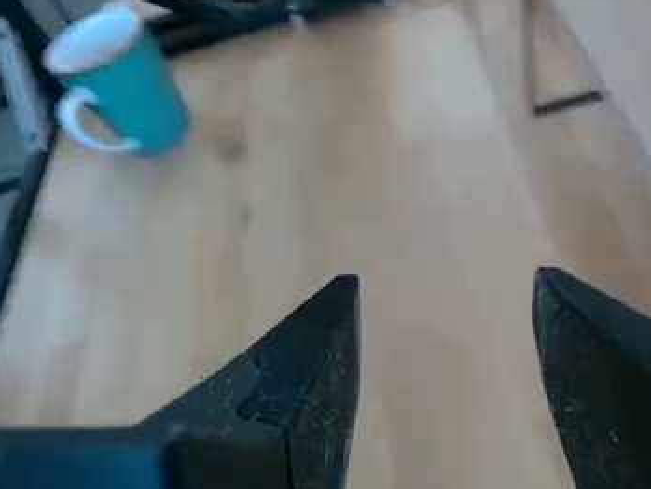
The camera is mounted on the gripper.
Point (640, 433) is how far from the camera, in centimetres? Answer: Approximately 7 cm.
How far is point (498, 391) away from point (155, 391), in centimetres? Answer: Approximately 25 cm.
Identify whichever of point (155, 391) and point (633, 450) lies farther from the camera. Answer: Point (155, 391).
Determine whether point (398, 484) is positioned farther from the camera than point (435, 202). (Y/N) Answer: N.
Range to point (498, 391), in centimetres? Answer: Approximately 38 cm.
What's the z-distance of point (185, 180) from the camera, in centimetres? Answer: Approximately 59 cm.
